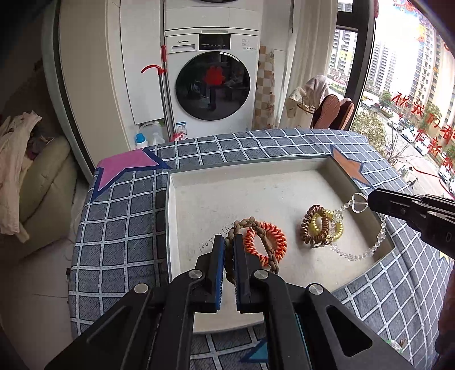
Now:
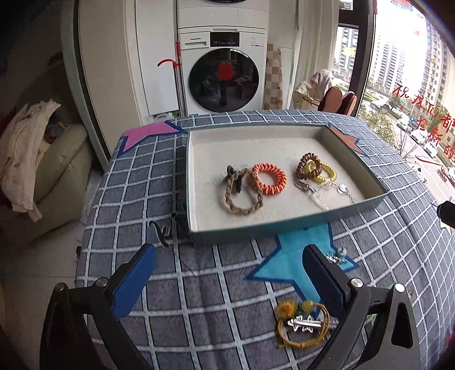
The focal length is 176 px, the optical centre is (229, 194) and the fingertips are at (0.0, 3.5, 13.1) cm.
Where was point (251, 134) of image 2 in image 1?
[245, 172]
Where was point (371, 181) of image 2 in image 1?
[379, 232]
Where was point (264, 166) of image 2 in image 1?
[261, 227]
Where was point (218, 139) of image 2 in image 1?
[205, 180]
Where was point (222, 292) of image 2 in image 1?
out of view
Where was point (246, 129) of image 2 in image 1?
[239, 167]
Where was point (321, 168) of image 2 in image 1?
[328, 224]
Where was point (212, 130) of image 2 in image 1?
[197, 171]
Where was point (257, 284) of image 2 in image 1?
[253, 365]
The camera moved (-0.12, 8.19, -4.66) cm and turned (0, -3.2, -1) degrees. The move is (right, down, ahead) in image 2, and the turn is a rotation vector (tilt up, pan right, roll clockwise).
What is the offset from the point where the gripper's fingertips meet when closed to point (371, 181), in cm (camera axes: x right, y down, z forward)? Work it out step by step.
Same point in image 1: (379, 232)
Lens distortion: too large to triangulate
Depth ≈ 22.5 cm
Right of the camera ≈ 24.0 cm
Down from the camera ≈ -2.3 cm
Offset = (right, down, depth) - fingertips = (24.0, -2.3, 22.5) - (0.0, 3.5, 13.1) = (24.0, -5.8, 9.4) cm
Between the fingers? no
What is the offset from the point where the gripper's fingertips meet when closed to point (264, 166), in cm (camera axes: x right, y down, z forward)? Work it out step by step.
Same point in image 1: (261, 227)
Lens distortion: small
With the camera's turn undone = (261, 227) rotated by (0, 3.2, 1) degrees = (271, 228)
Shift in y = 228 - 166 = 62 px
Pixels from centre = 228 - 194 = 34 px
Depth = (focal length * move down - pixels from centre * move ahead) / shift = (176 * 8.19 - 34 * (-4.66)) / 62 = (1441.44 - (-158.44)) / 62 = 1599.88 / 62 = 25.8 cm
Right of the camera ≈ 5.3 cm
Down from the camera ≈ -4.2 cm
Offset = (right, down, depth) - fingertips = (5.3, -4.2, 25.8) - (0.0, 3.5, 13.1) = (5.3, -7.7, 12.7) cm
Between the fingers? no
